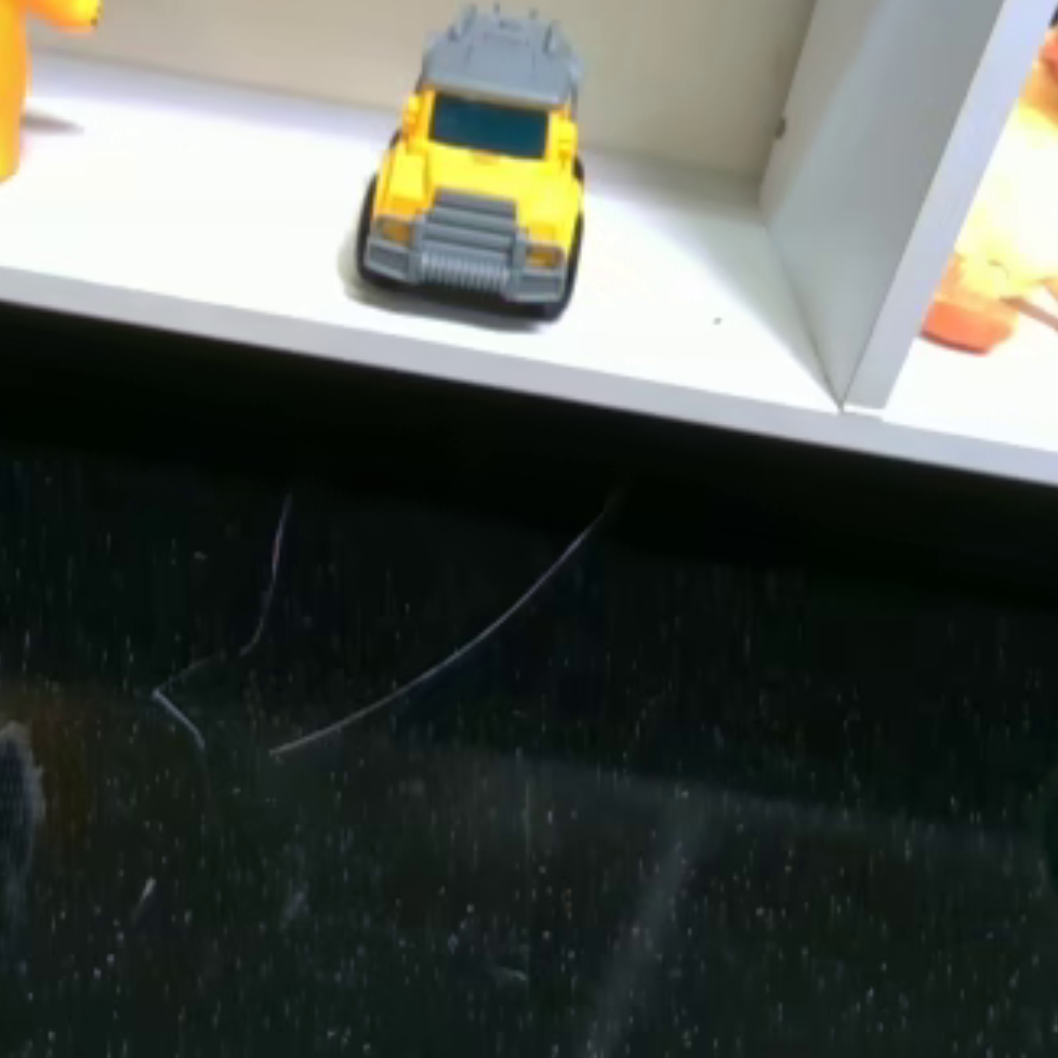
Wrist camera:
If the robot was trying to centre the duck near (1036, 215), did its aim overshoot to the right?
no

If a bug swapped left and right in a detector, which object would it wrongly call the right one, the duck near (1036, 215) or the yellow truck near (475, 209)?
the yellow truck

